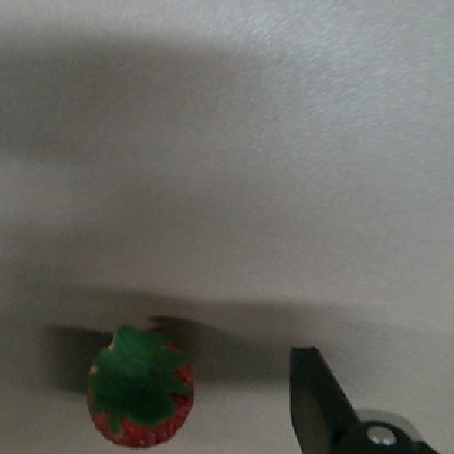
Question: Measure the gap from the fingertips to the strawberry.
Answer: About 1.6 cm.

